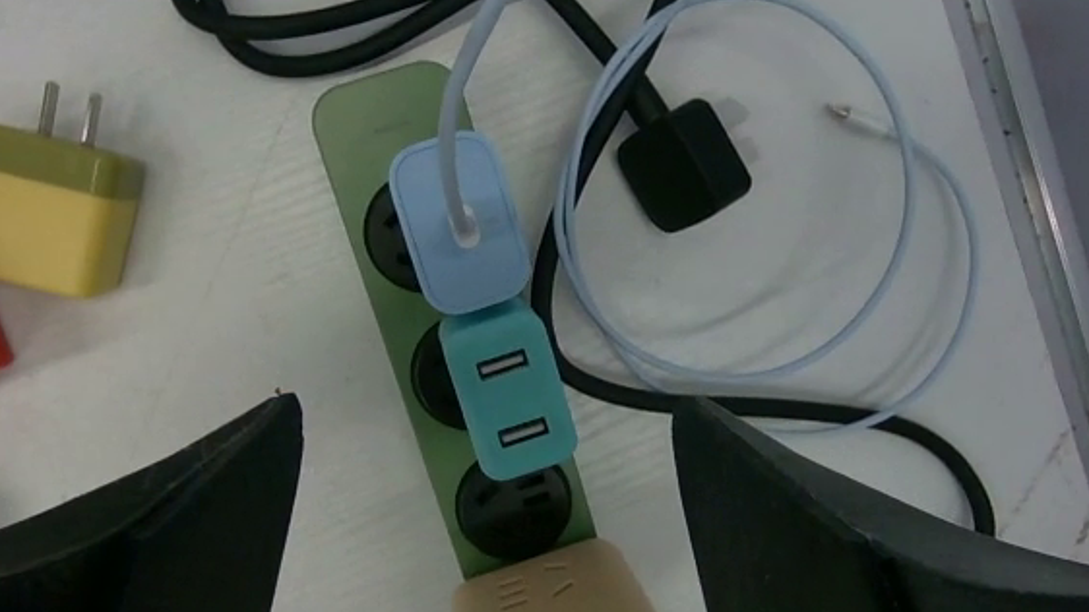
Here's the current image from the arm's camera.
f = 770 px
Does a band rising from the image's bottom edge touch the green power strip before it touches the teal USB plug @ (498, 349)?
Answer: No
Which way would a fan aimed from the yellow plug @ (49, 214) at the green power strip push the air, right or left as seen by the camera?
Answer: Right
Moving rightward in the image from the green power strip, is the gripper heading away from or toward the yellow plug @ (49, 214)?
Answer: Away from
